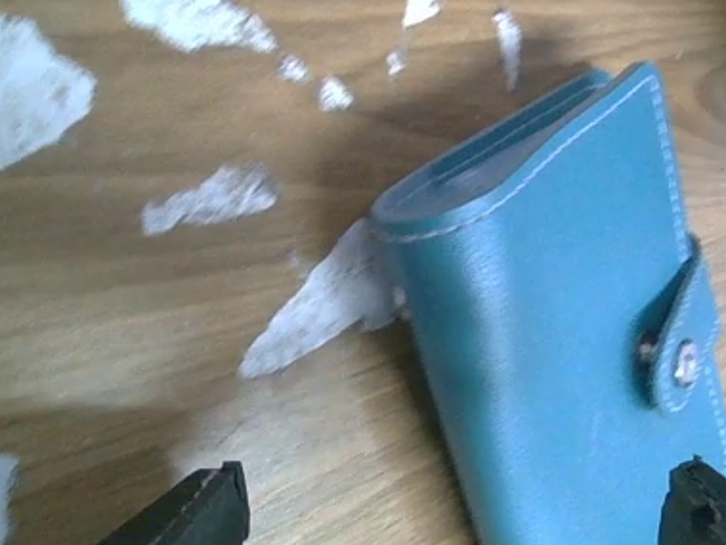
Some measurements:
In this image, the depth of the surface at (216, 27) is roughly 10cm.
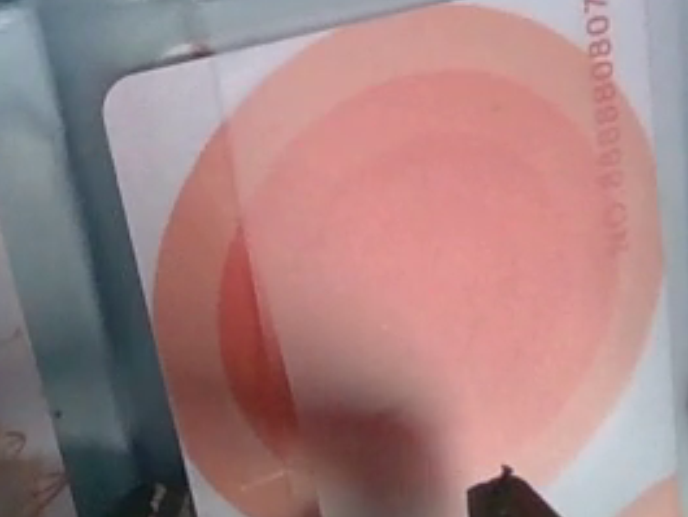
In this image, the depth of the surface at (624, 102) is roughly 10cm.
